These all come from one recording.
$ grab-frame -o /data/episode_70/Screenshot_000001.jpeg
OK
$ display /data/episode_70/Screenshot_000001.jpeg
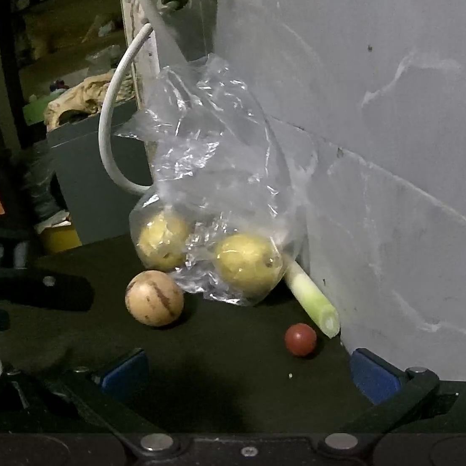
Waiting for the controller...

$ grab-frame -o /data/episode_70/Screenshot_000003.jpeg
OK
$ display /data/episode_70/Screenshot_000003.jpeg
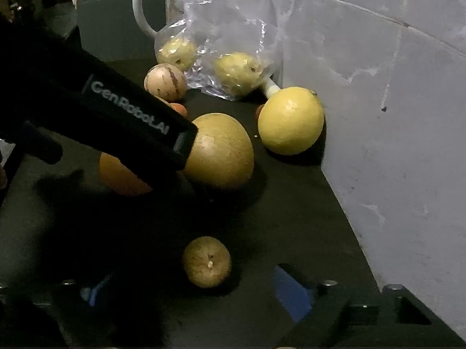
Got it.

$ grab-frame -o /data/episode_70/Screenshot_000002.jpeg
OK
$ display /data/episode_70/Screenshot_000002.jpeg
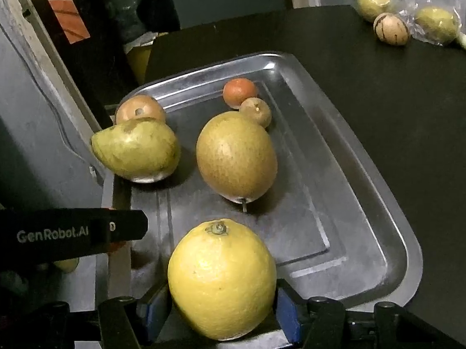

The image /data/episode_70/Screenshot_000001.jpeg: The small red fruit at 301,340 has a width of 24 mm.
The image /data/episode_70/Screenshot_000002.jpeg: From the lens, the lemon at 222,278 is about 115 mm away.
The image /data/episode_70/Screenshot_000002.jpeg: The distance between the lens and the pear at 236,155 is 190 mm.
